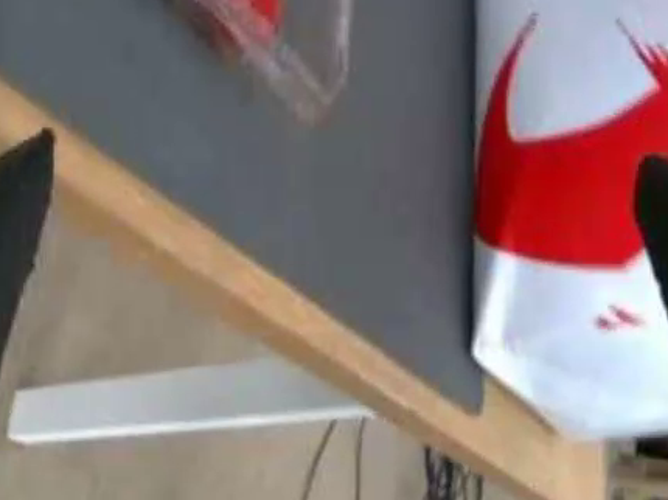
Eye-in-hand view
Comparing the spot at pixel [365, 174] and the spot at pixel [148, 350], the smaller distance from the camera belongs to the spot at pixel [365, 174].
Measured from the camera, the spot at pixel [420, 486] is two hundred twenty-five centimetres away.
The spot at pixel [426, 210] sits thirty-eight centimetres from the camera.
Between the spot at pixel [574, 306] and the spot at pixel [27, 480], the one more in the foreground is the spot at pixel [574, 306].
The image puts the spot at pixel [462, 359] at a depth of forty-one centimetres.
The distance of the spot at pixel [148, 350] from the spot at pixel [426, 210] is about one hundred one centimetres.
